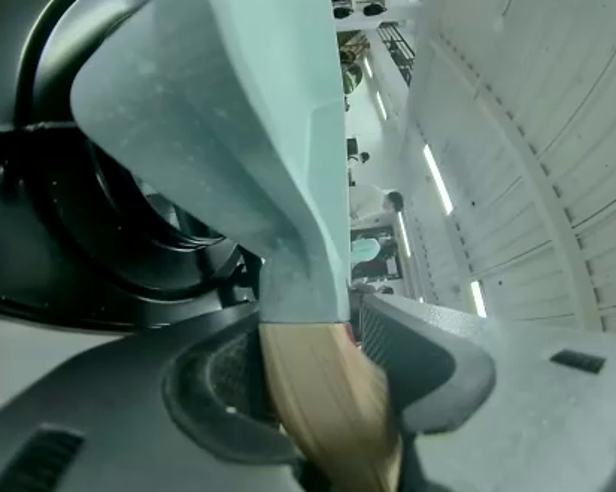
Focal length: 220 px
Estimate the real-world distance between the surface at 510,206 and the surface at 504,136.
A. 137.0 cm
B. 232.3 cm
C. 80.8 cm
C.
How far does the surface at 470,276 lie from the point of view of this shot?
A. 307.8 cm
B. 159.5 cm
A.
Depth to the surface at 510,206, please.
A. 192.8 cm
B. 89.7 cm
A.
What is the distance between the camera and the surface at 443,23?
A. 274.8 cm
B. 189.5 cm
B.
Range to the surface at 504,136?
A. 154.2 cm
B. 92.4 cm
A.
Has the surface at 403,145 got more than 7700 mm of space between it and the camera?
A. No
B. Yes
A.
